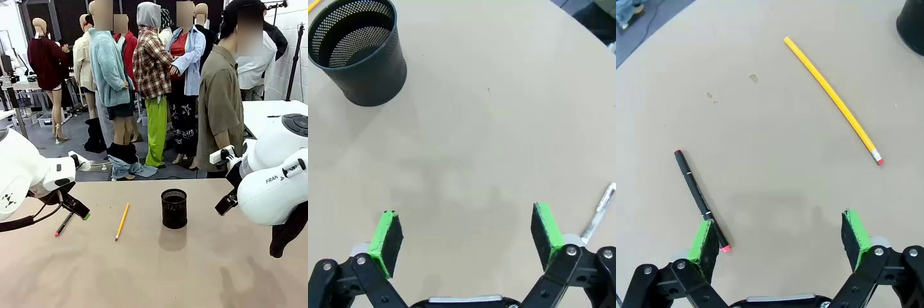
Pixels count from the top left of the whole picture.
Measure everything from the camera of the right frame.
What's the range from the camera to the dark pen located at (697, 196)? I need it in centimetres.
approximately 25.4 cm

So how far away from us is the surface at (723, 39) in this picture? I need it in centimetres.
approximately 28.5 cm

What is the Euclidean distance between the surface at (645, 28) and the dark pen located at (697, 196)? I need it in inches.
approximately 71.1 in

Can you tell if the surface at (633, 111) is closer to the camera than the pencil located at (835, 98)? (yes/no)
no

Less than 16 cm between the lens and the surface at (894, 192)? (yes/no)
no

